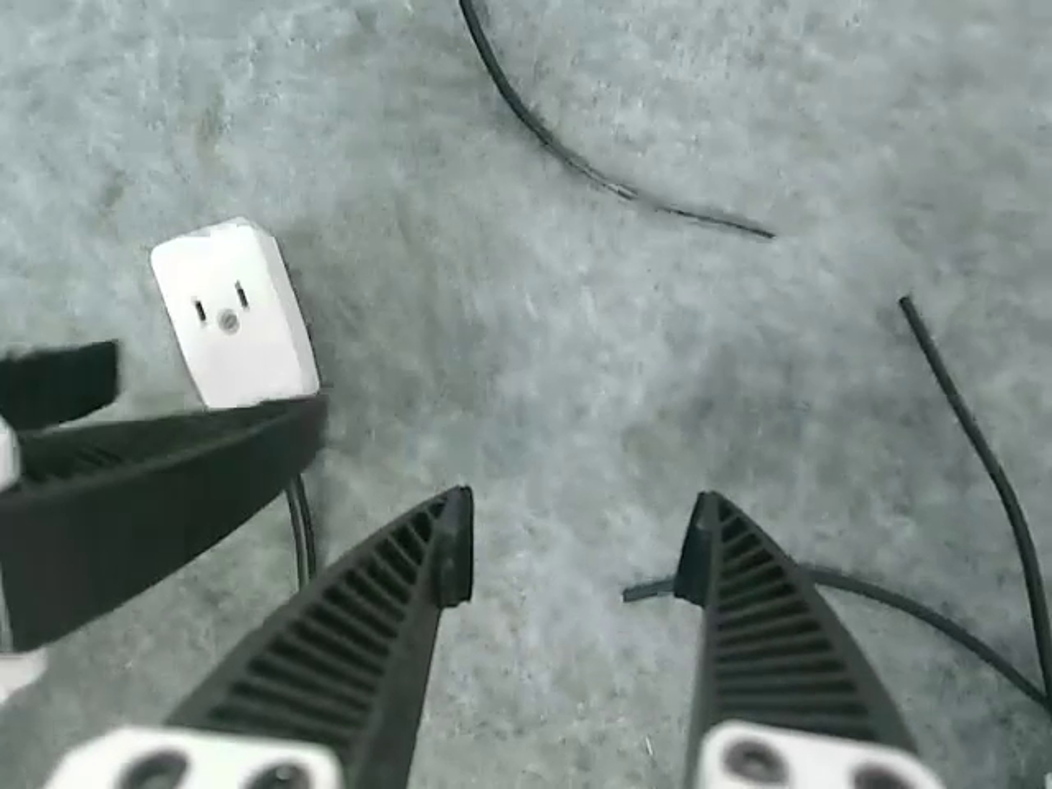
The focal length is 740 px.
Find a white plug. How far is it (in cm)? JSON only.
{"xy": [221, 275], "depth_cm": 20.1}
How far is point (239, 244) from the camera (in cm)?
20.0
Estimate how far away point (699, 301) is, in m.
0.216
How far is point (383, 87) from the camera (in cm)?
22.3
